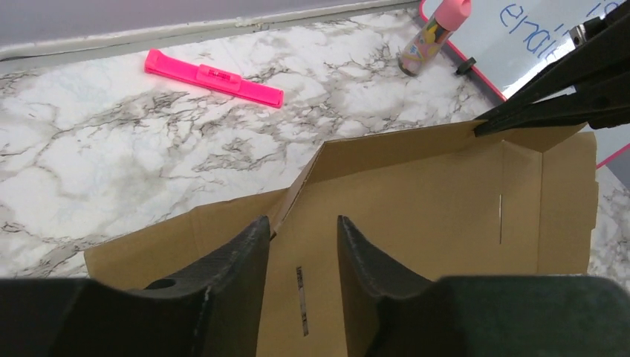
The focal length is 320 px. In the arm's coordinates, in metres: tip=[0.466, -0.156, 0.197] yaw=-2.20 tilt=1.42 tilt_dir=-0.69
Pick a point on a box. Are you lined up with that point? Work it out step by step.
Box: pixel (471, 204)
Spot straight below the gripper: (244, 297)
Gap right in the image ≈ 0.187 m
Gap up in the image ≈ 0.074 m
Image right, in the arm's axes = (cos(yaw), sin(yaw)) = (cos(-2.20), sin(-2.20)) = (-0.589, -0.808)
Image up, in the arm's axes = (-sin(yaw), cos(yaw)) = (0.808, -0.589)
Move = gap right × image right + gap up × image up = 0.187 × (-0.589, -0.808) + 0.074 × (0.808, -0.589) = (-0.050, -0.195) m
New position = tip + move = (0.466, -0.156) + (-0.050, -0.195) = (0.416, -0.351) m
Distance to move = √((-0.050)² + (-0.195)²) = 0.201 m
Lined up (within 0.02 m)? 0.201 ≥ 0.02, so no
